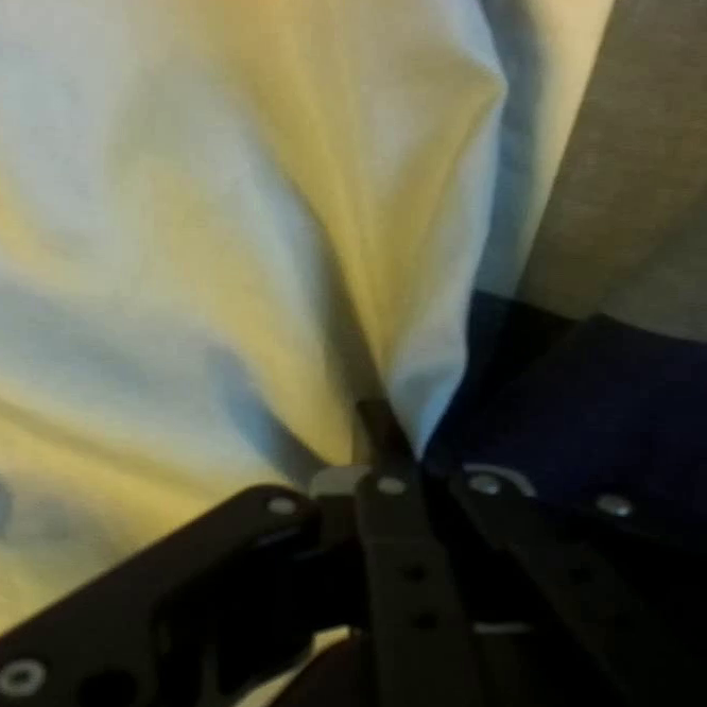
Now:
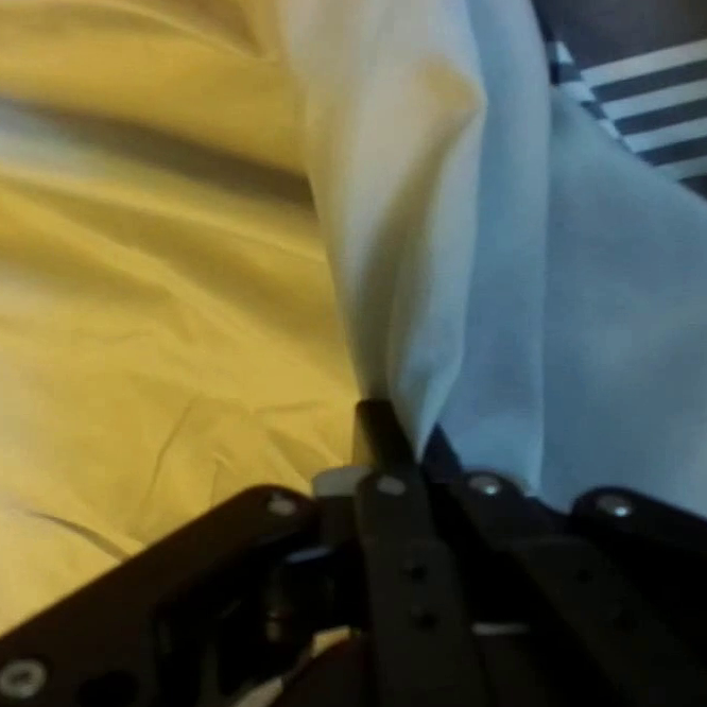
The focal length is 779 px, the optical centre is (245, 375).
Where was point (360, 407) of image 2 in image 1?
on the gripper
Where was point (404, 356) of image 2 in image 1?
moved
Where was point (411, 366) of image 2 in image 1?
moved
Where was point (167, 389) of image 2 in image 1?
out of view
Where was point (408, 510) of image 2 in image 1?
on the gripper
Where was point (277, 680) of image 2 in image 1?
on the gripper
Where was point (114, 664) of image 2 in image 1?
on the gripper
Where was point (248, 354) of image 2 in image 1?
out of view
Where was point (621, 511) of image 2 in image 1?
on the gripper
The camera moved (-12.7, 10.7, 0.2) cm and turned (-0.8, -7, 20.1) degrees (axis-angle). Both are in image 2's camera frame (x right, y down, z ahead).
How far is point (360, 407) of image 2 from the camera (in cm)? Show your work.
Match in image 1: it moves with the camera, so can't triangulate
Depth ≈ 16.3 cm
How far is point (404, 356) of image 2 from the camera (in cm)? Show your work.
Match in image 1: it moved, so can't triangulate
Depth ≈ 15.2 cm
